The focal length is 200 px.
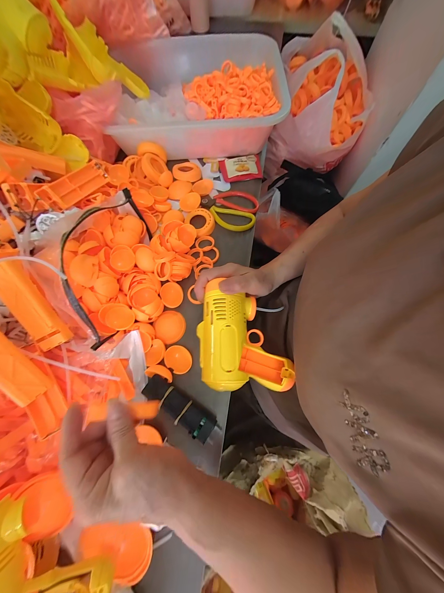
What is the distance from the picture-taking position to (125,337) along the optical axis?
287 mm

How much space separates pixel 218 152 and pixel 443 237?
42.6 centimetres

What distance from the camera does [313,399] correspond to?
18.8 centimetres

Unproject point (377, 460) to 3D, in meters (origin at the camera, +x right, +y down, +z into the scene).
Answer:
(0.113, 0.119, 0.144)

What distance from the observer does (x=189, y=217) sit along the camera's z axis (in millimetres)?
387

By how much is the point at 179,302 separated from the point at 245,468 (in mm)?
329

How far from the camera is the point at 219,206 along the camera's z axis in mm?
399

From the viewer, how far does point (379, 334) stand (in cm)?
15.7

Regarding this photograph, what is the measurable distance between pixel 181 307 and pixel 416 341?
284 millimetres

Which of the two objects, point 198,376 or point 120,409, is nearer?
point 120,409

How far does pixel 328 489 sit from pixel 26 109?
0.820m

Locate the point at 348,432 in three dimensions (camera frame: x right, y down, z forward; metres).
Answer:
(0.102, 0.110, 0.161)

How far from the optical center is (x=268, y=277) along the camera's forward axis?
289mm

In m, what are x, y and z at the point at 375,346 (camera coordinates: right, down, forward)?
(0.121, 0.040, 0.157)

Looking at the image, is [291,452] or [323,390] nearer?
[323,390]

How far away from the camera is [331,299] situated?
0.643 ft

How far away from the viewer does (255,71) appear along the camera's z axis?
381mm

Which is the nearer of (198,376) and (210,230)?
(198,376)

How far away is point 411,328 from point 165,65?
757 mm

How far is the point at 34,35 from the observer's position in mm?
302

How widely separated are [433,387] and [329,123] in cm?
66.6

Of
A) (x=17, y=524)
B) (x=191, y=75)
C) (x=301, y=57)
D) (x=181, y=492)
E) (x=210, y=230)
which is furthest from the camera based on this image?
(x=301, y=57)

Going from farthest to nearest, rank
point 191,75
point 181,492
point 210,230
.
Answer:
point 191,75
point 210,230
point 181,492
